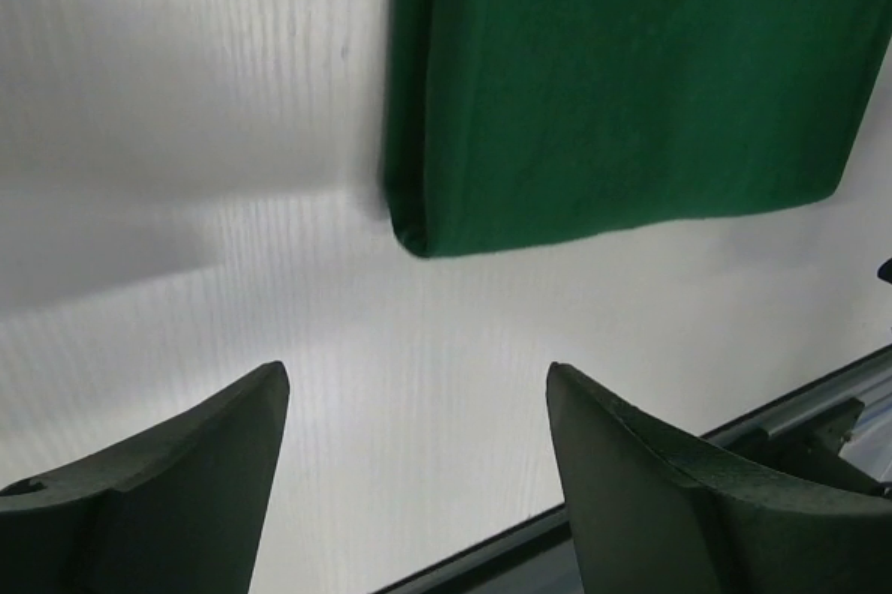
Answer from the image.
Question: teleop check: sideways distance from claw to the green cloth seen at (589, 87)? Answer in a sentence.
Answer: That's 5.5 cm right.

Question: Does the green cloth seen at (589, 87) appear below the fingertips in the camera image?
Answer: No.

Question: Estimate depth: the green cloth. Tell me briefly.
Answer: 18.5 cm or so.

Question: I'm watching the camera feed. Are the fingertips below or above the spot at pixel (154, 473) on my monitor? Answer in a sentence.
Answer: In the photo, the fingertips are above the spot at pixel (154, 473).

